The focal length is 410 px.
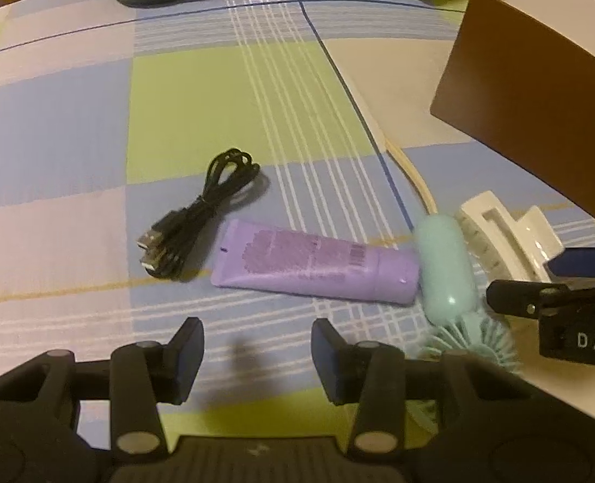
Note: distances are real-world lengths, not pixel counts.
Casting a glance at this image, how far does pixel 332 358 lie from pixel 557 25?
1.600ft

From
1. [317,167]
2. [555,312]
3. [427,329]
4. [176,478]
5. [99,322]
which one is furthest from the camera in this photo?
[317,167]

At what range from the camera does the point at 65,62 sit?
0.305 metres

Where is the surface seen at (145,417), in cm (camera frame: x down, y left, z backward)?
(3.3, 2.8, -6.7)

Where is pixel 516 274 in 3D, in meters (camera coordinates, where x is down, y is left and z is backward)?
(0.020, -0.128, -0.212)

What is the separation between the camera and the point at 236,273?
0.221 metres

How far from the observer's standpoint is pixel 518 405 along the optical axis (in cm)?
6.7

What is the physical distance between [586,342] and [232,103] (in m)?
0.275

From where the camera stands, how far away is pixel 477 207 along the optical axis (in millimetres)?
233

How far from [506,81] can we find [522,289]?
0.499ft

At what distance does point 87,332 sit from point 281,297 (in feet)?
0.360

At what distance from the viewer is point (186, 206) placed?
0.244 meters

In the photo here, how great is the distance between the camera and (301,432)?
0.188 m

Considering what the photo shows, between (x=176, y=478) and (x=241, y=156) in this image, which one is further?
(x=241, y=156)

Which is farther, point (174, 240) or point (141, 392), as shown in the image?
point (174, 240)

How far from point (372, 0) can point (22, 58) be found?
38.2 cm

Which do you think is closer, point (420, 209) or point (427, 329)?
point (427, 329)

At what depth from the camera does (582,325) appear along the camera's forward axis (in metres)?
0.130

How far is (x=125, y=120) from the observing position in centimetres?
27.6

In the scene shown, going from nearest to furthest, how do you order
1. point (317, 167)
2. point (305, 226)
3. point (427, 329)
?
point (427, 329) < point (305, 226) < point (317, 167)

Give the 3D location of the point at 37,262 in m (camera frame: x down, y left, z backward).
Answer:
(0.014, 0.157, -0.212)

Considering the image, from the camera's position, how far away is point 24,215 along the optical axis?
0.225m

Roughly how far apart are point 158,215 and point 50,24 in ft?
0.985
